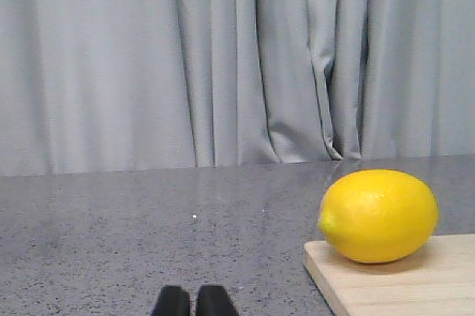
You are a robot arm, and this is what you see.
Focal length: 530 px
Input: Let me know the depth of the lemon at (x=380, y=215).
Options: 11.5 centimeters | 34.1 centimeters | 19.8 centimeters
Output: 34.1 centimeters
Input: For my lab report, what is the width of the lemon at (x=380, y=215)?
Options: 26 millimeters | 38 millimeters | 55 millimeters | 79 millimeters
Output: 79 millimeters
